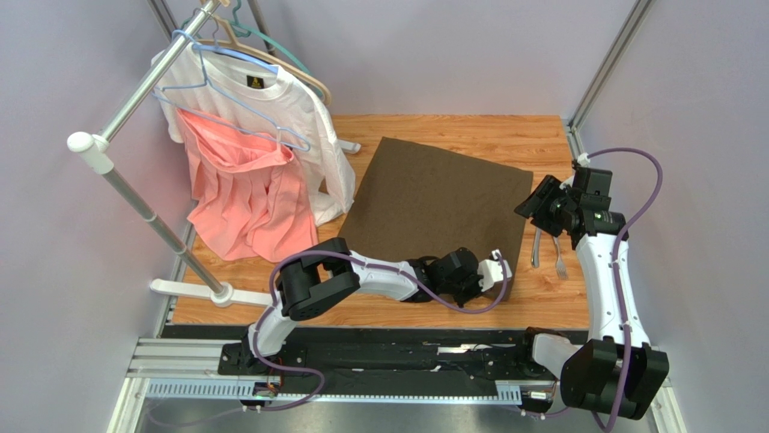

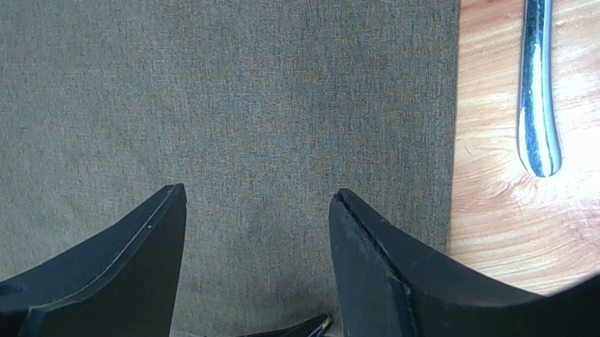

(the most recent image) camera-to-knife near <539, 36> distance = 0.255 m
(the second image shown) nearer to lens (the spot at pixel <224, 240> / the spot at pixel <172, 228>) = The spot at pixel <172, 228>
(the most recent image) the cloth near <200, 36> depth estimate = 0.335 m
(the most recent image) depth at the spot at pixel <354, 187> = 0.322 m
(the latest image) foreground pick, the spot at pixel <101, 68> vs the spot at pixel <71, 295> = The spot at pixel <71, 295>
